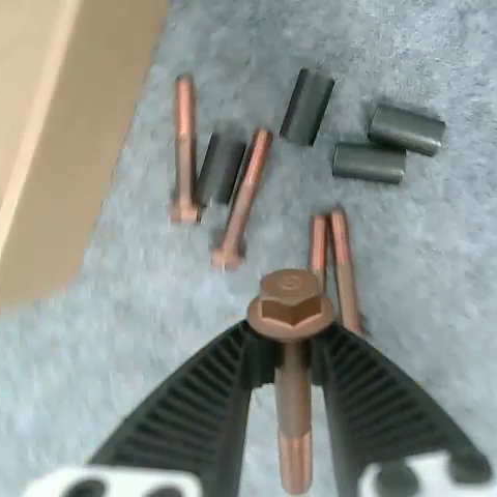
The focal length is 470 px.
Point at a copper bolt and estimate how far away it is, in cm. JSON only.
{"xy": [227, 258], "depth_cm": 23.6}
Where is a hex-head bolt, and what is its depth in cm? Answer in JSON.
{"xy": [291, 310], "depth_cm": 11.6}
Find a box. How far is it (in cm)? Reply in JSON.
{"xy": [68, 61], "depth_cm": 18.1}
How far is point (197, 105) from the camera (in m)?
0.244
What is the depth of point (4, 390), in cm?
27.8
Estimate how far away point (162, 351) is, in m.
0.265
